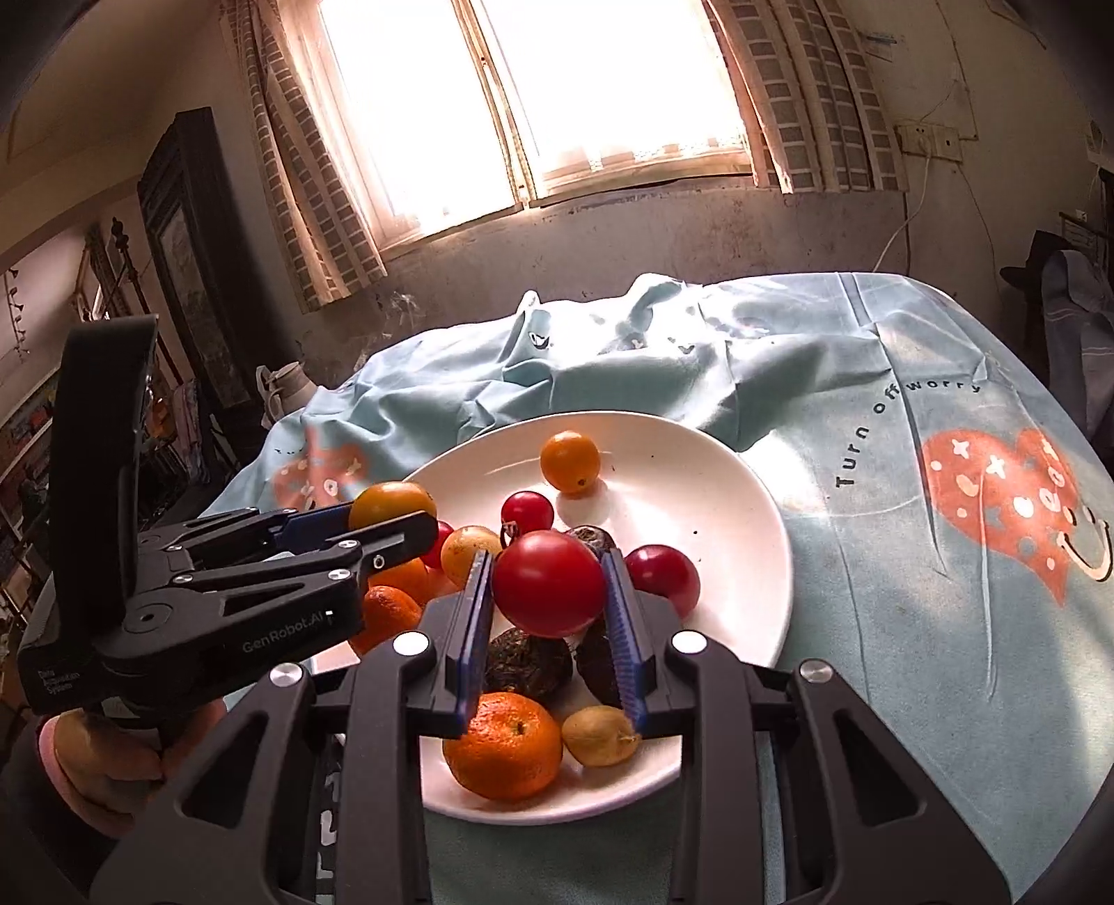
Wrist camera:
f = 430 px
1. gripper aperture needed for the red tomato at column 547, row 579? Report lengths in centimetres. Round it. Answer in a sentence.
The red tomato at column 547, row 579 has a width of 3 cm.
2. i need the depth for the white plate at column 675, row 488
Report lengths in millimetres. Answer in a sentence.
Seen from the camera, the white plate at column 675, row 488 lies at a depth of 246 mm.
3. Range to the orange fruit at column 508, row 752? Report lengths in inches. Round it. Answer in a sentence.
The orange fruit at column 508, row 752 appears at a camera distance of 5 in.
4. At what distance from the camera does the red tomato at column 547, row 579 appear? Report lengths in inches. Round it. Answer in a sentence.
In camera coordinates, the red tomato at column 547, row 579 has a depth of 4 in.
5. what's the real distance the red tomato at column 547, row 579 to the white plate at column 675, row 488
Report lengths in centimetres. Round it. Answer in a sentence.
The vector from the red tomato at column 547, row 579 to the white plate at column 675, row 488 has a length of 16 cm.
